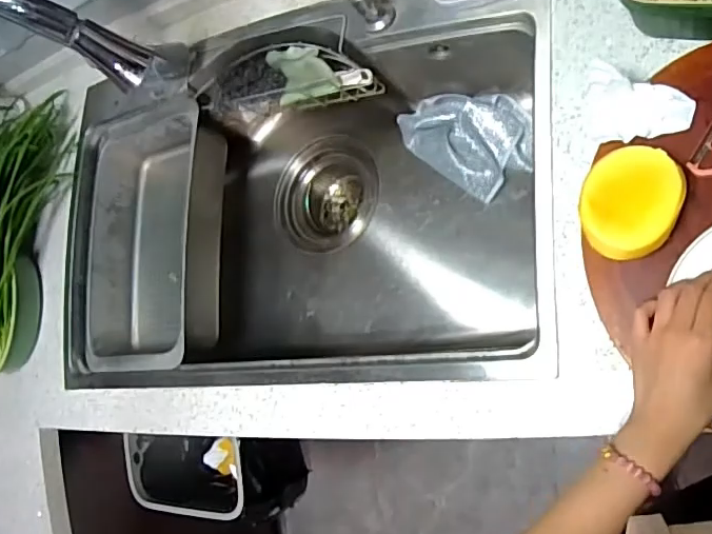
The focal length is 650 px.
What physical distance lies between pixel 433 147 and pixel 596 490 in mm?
573

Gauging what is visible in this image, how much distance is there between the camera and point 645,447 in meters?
0.434

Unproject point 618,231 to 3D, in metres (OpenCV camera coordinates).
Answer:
(0.214, -0.032, 0.500)

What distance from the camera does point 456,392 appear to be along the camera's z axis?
2.105 ft

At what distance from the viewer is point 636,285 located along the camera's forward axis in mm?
537

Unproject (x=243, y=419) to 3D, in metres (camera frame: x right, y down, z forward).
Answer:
(-0.144, 0.173, 0.766)

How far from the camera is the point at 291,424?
73.4cm

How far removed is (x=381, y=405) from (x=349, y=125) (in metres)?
0.461

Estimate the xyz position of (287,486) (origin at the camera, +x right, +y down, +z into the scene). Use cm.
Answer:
(-11.7, 31.2, 93.1)

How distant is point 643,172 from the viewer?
487mm

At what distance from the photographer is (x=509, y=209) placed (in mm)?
856

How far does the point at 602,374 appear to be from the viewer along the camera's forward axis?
0.584 meters

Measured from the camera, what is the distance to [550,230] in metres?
0.628

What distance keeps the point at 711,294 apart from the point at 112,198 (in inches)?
34.76

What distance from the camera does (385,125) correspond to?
94.4cm
